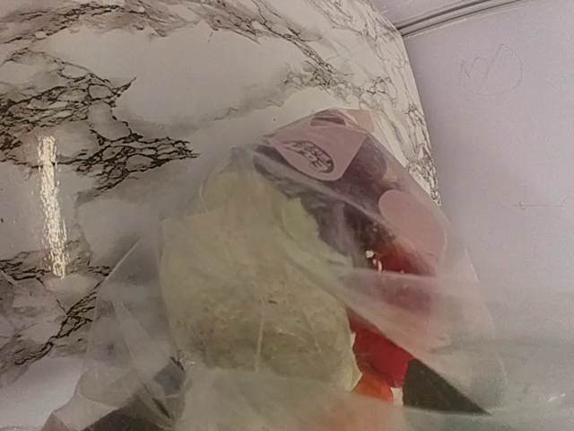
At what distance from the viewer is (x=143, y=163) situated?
0.464 ft

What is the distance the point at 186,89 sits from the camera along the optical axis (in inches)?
6.48

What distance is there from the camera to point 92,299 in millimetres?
115

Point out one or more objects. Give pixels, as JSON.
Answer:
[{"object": "pale cauliflower", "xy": [251, 287]}]

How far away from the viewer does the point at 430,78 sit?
1.924 feet

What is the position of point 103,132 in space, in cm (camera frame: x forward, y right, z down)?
(12.5, -9.4, -4.4)

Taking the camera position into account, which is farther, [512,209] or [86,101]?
[512,209]

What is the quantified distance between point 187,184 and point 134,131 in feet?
0.138

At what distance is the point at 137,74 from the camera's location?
14.0 centimetres

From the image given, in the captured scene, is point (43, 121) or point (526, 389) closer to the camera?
point (43, 121)

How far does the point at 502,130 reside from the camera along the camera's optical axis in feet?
1.670

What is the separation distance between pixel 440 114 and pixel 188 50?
59.4cm

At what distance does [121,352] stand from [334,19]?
404 millimetres

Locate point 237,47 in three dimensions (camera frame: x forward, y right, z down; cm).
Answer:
(19.8, -4.1, -13.0)

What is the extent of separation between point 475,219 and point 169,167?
0.627 metres

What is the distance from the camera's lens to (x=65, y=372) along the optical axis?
98 mm

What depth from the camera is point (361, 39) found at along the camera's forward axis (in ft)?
1.252

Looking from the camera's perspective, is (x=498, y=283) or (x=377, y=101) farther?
(x=498, y=283)
